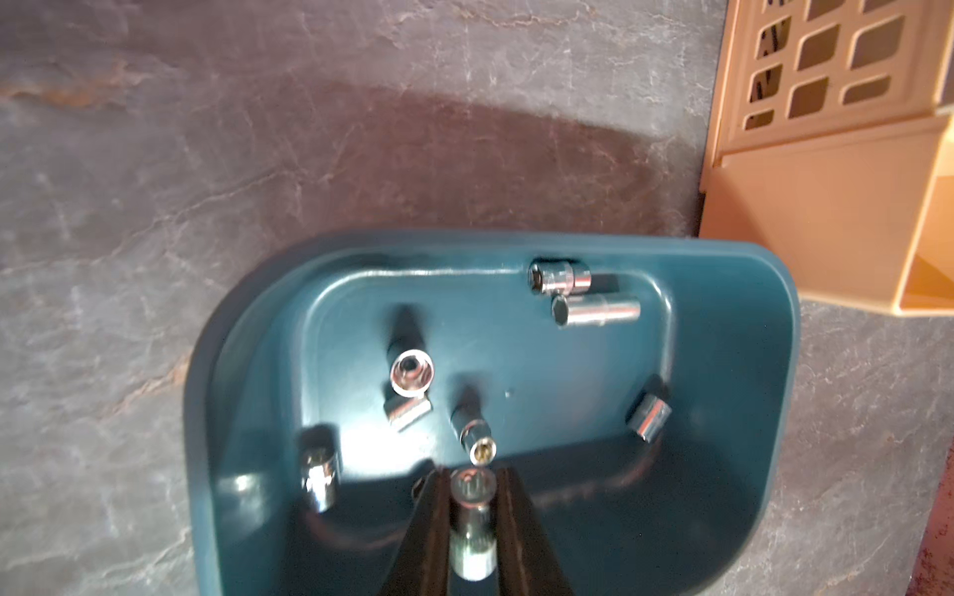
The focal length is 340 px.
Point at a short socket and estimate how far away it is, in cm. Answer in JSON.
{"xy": [564, 278], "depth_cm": 17.1}
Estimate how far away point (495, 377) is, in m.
0.184
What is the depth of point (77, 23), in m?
0.115
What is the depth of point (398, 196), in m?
0.156
